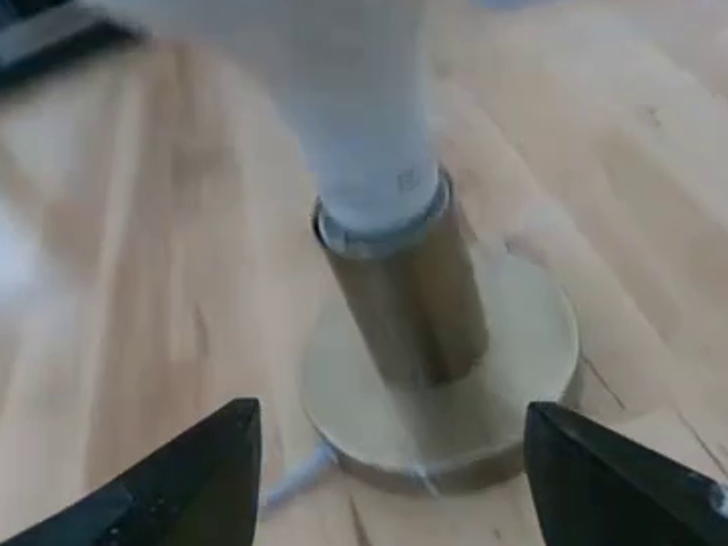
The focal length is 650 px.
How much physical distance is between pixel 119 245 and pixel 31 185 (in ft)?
0.463

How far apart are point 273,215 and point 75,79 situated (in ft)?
1.157

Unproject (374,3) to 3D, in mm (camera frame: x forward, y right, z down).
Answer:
(111, 1, -45)

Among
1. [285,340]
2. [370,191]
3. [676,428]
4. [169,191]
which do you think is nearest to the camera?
[370,191]

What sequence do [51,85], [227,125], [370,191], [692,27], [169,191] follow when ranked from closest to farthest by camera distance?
[370,191], [692,27], [169,191], [227,125], [51,85]

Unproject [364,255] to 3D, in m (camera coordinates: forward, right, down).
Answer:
(0.171, 0.000, -0.004)

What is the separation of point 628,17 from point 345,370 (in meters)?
0.267

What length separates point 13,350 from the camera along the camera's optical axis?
12.46 inches

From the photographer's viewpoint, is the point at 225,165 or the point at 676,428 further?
the point at 225,165

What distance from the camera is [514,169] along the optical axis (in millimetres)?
301

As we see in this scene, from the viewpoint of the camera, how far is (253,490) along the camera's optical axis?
0.095 metres

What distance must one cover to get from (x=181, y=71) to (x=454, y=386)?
1.298ft

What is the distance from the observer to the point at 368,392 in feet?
0.698

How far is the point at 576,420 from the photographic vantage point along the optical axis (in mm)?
97

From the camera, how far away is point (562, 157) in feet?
0.974

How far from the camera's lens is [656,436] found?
7.57 inches

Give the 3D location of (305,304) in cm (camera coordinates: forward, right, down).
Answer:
(27.8, -2.5, 1.4)

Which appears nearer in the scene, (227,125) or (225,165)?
(225,165)

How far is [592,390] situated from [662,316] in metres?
0.038

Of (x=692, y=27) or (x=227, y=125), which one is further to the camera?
(x=227, y=125)

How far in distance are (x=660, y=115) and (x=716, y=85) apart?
0.096ft

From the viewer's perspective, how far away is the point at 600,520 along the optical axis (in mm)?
81

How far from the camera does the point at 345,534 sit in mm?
197
